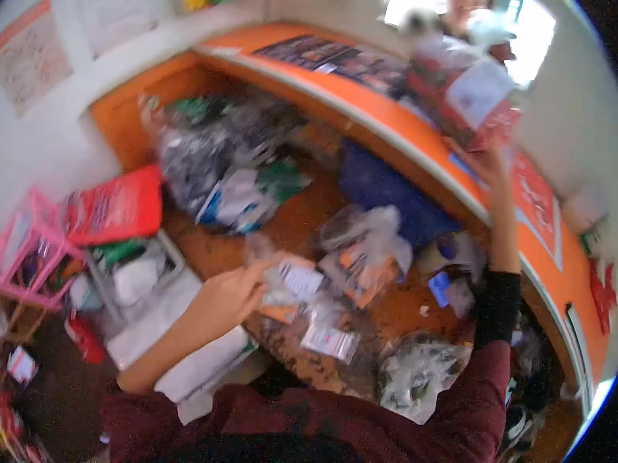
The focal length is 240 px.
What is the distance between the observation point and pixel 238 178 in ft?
2.34

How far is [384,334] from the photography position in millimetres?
658

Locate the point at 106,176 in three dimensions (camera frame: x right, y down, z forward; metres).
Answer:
(-0.640, -0.176, 0.536)

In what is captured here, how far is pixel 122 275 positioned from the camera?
1.732 ft

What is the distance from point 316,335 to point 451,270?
1.644 ft

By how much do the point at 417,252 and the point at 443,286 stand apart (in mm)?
179

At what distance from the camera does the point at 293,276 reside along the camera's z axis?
589 millimetres

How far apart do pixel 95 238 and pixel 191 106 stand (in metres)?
0.52

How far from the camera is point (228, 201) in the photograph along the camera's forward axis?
654 mm

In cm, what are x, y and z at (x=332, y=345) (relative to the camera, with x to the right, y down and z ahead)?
(7.1, 31.5, 60.4)

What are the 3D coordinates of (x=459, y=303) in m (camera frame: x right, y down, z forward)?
(0.513, 0.240, 0.653)

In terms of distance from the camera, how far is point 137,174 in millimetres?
586

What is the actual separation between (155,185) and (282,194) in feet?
1.32

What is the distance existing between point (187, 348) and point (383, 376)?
555mm

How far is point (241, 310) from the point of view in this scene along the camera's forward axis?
0.27 meters

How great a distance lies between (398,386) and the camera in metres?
0.53

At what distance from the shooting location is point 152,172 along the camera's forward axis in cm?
59.8

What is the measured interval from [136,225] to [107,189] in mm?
173
